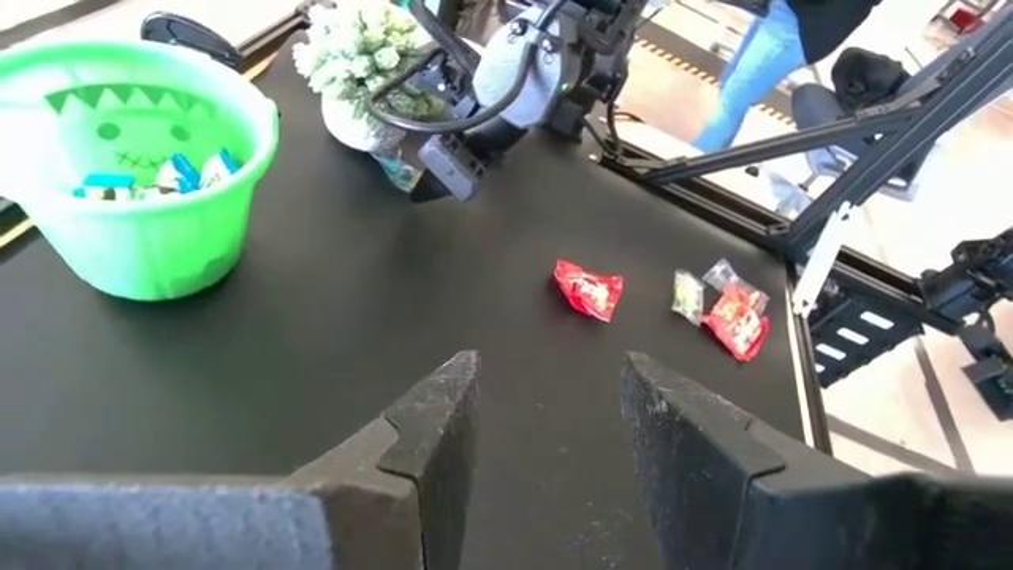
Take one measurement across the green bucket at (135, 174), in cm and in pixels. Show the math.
Real span ≈ 18.6 cm
Edge pixels: (140, 40), (140, 300)
Span in pixels = 300 - 40 = 260 px
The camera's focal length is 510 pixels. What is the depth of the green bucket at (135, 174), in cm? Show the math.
Depth = focal length * real span / span in pixels = 510 * 18.6 / 260 = 36.5 cm
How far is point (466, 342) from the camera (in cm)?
45.6
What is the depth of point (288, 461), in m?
0.348
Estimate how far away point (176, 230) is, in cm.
31.6
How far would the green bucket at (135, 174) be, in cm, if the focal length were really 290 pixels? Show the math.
Depth = focal length * real span / span in pixels = 290 * 18.6 / 260 = 20.7 cm
